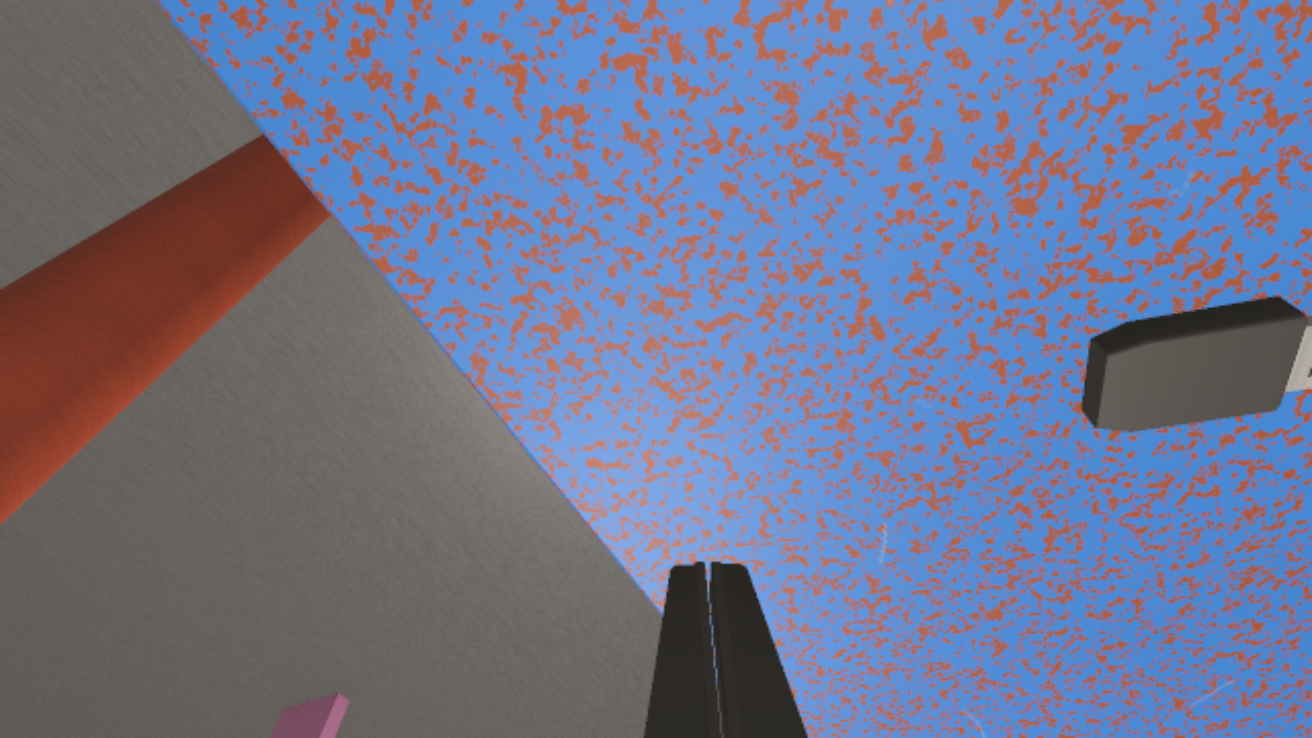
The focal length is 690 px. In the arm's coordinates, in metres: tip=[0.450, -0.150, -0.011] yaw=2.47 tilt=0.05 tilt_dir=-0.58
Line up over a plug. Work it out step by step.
Plug: pixel (1198, 365)
Going straight down, the gripper lands at: (704, 498)
Gap right in the image ≈ 0.083 m
Gap up in the image ≈ 0.042 m
Image right, in the arm's axes = (cos(yaw), sin(yaw)) = (cos(2.47), sin(2.47)) = (-0.783, 0.622)
Image up, in the arm's axes = (-sin(yaw), cos(yaw)) = (-0.622, -0.783)
Move = gap right × image right + gap up × image up = 0.083 × (-0.783, 0.622) + 0.042 × (-0.622, -0.783) = (-0.091, 0.019) m
New position = tip + move = (0.450, -0.150) + (-0.091, 0.019) = (0.359, -0.131) m
Length of the move = √((-0.091)² + 0.019²) = 0.093 m
Lined up already (within 0.02 m)? 0.093 ≥ 0.02, so no
